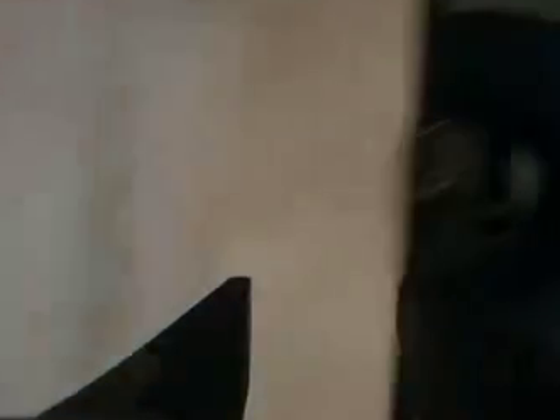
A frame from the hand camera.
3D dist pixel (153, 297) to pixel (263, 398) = 8.7cm
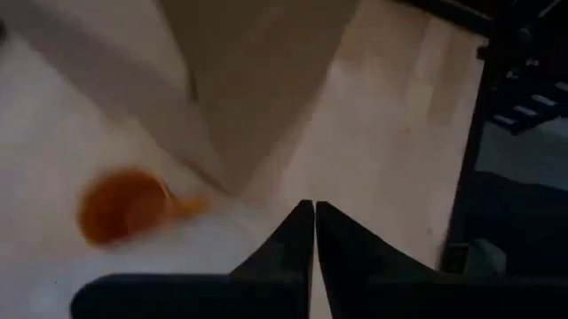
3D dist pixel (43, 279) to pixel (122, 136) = 18.7cm
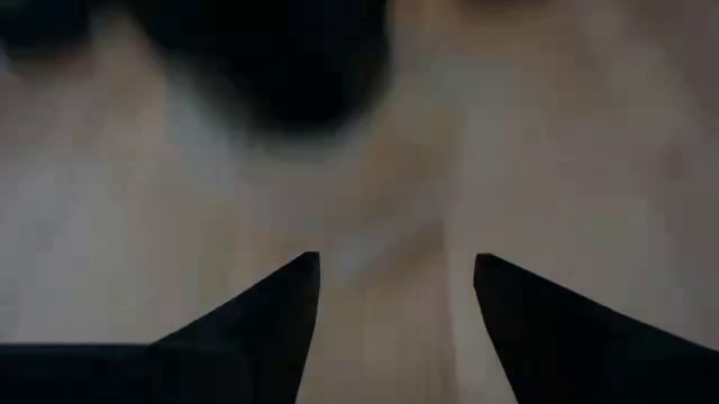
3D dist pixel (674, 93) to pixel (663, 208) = 8.9cm
